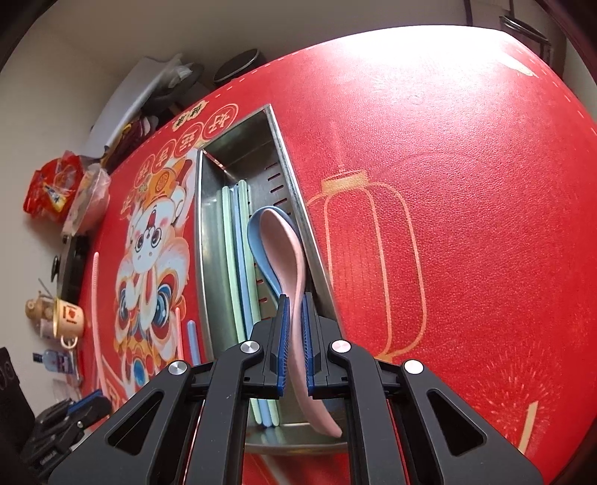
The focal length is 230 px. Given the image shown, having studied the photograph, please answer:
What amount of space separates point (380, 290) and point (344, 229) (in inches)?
2.06

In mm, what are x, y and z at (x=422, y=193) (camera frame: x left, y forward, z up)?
(-96, 149, 41)

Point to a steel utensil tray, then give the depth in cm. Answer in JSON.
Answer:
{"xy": [207, 261], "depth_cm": 17.2}

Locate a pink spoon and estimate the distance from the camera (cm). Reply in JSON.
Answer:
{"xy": [284, 243], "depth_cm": 14.2}

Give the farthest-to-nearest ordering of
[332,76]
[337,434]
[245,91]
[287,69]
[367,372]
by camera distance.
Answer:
[245,91] → [287,69] → [332,76] → [337,434] → [367,372]

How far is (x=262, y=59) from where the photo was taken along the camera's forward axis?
0.731 metres

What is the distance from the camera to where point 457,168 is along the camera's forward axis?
14.1 cm

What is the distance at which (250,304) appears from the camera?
17.7 centimetres

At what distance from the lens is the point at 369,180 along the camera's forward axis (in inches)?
6.75

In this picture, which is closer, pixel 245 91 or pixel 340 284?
pixel 340 284

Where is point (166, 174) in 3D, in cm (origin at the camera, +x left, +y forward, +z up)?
(20.9, 32.5, 12.2)

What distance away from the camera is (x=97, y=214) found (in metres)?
0.419

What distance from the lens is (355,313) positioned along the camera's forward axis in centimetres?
14.6

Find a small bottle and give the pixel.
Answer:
[56,360]

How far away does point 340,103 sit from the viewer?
21.2 cm

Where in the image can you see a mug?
(69, 317)

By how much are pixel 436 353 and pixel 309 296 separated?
0.305ft

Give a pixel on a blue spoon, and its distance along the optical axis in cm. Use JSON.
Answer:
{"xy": [258, 239], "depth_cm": 15.6}

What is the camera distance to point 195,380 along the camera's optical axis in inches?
2.61

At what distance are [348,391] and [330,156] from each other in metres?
0.184

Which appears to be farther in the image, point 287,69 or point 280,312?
point 287,69

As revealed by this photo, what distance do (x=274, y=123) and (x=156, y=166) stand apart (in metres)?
0.304
